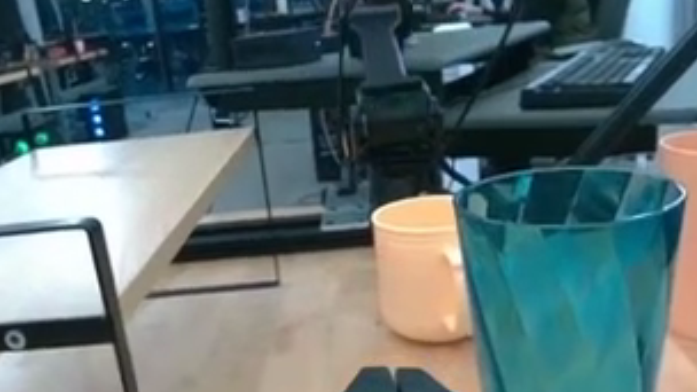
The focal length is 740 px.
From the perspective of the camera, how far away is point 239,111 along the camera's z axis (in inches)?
49.37

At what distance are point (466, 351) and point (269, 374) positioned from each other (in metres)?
0.139

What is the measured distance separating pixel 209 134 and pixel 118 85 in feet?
13.064

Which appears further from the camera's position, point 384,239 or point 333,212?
point 333,212

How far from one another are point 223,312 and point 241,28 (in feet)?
2.423

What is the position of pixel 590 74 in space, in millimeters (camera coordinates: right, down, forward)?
(339, -168, 1077)

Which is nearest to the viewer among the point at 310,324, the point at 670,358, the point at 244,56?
the point at 670,358

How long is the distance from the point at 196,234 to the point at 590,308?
1.928 ft

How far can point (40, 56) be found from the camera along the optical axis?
4348 mm

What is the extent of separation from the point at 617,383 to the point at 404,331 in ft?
0.850

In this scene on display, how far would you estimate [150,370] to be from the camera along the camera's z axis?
537mm

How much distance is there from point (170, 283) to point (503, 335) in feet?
1.595

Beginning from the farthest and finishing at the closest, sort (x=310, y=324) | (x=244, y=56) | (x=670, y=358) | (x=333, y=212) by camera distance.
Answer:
(x=244, y=56), (x=333, y=212), (x=310, y=324), (x=670, y=358)

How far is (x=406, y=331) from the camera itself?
0.532 m

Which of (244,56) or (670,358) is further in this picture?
(244,56)

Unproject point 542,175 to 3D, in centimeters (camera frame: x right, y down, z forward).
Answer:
(8.6, -0.8, 33.6)

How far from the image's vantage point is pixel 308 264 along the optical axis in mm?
727

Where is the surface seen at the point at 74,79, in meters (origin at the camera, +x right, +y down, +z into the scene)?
(-1.609, -0.678, 4.392)

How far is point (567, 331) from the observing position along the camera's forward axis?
275 mm

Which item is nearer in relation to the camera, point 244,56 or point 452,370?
point 452,370

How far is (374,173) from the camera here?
30.05 inches

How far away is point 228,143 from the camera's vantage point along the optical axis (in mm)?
580

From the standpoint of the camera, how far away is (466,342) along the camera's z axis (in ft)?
1.727
